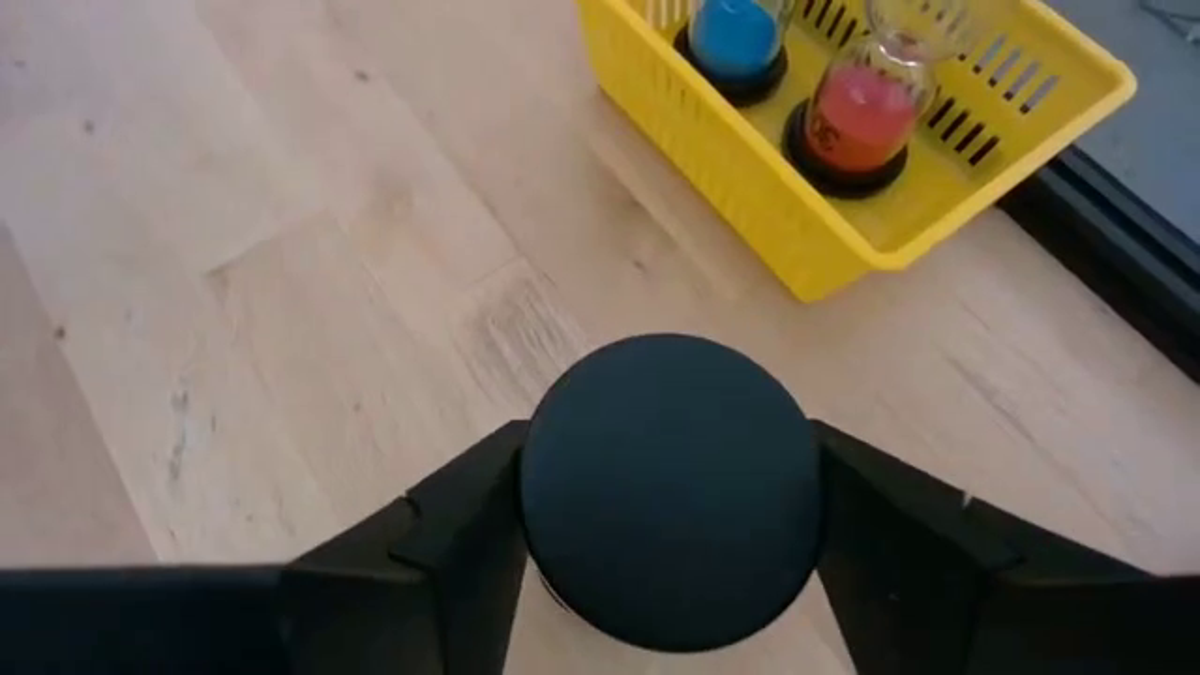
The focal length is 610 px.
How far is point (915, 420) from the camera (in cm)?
19.5
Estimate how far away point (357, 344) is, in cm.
19.9
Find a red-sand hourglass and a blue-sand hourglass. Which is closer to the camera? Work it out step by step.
Red-sand hourglass: at (848, 130), depth ≈ 20.2 cm
Blue-sand hourglass: at (732, 40), depth ≈ 22.3 cm
Depths: 20.2 < 22.3
Closer to the camera: red-sand hourglass
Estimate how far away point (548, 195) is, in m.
0.22
